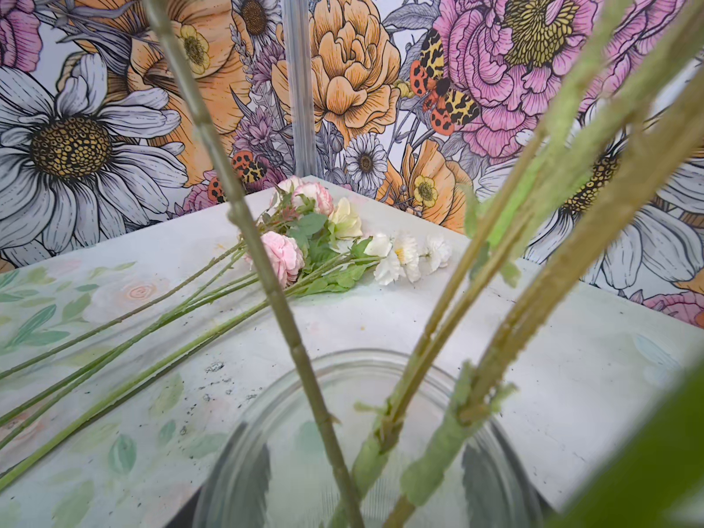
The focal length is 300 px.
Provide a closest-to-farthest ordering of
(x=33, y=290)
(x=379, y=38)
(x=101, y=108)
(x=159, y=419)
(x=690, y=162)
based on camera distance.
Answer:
(x=159, y=419), (x=690, y=162), (x=33, y=290), (x=101, y=108), (x=379, y=38)

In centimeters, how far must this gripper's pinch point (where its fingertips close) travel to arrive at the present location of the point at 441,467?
3.2

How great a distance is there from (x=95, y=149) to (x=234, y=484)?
2.076ft

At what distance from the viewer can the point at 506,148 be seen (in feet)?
1.604

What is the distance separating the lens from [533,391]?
29.6cm

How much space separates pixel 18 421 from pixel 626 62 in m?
0.744

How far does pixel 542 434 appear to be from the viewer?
260 mm

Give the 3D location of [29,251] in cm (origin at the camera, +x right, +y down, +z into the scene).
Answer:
(-51.6, -1.8, 50.4)

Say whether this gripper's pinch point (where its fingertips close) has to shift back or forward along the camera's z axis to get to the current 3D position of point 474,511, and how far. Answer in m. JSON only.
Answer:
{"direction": "back", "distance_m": 0.028}

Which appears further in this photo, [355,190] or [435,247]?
[355,190]

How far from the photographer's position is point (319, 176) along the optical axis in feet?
2.762

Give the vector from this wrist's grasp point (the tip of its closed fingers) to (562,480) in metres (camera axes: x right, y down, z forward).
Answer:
(0.174, 0.115, 0.139)

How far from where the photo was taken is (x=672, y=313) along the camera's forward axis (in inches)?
16.04

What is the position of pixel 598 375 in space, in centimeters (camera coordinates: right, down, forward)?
(27.8, 11.7, 31.3)

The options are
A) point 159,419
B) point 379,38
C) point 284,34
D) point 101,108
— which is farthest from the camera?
point 284,34

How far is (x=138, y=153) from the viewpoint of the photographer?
564 millimetres

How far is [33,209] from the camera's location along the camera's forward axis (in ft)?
1.610

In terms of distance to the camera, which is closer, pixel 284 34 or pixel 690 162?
pixel 690 162

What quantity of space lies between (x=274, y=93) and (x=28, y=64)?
39.1 cm

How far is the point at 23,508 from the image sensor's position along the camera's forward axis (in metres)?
0.223

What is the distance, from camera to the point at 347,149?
73.7cm

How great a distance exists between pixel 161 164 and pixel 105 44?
0.568 feet

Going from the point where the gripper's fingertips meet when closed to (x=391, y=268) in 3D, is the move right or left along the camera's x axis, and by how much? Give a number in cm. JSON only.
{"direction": "right", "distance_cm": 5.0}

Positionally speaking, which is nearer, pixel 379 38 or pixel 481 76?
pixel 481 76

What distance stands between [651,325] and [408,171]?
1.529 feet

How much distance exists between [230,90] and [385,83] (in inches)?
12.52

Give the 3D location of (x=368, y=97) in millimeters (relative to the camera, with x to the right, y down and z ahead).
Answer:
(36, -329, 643)
